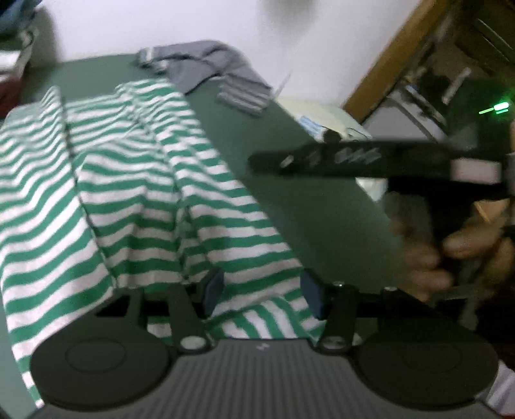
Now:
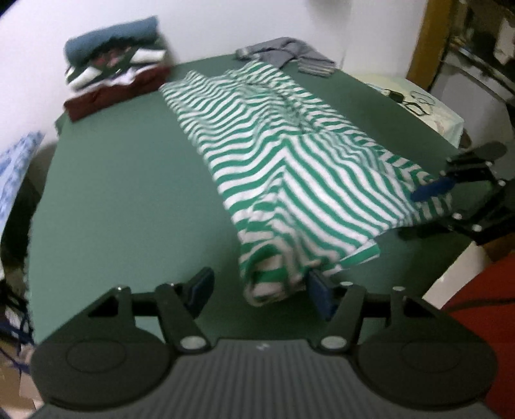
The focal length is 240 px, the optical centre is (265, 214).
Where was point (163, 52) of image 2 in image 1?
[17, 55]
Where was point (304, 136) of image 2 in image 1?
hidden
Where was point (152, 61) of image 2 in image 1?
[3, 70]
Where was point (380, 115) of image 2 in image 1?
[329, 201]
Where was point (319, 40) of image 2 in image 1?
[258, 52]
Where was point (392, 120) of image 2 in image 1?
[344, 210]
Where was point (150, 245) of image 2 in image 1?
out of view
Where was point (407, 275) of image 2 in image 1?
out of view
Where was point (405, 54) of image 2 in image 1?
[349, 83]
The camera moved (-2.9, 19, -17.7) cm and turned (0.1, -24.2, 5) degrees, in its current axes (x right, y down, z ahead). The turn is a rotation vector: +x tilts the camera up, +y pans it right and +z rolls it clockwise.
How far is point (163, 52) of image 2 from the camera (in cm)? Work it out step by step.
Same point in image 1: (17, 55)
Lens distortion: too large to triangulate
Estimated depth: about 41.9 cm
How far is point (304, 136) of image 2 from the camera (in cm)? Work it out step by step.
Same point in image 1: hidden, so can't triangulate
Estimated depth: about 31.5 cm
